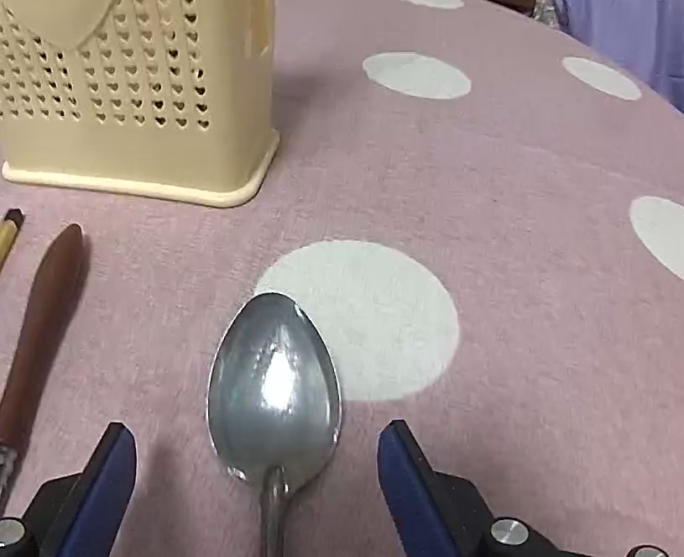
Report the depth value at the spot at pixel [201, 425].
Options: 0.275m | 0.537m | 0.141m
0.141m
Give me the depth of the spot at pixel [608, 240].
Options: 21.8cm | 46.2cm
21.8cm
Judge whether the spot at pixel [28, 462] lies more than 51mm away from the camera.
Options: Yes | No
Yes
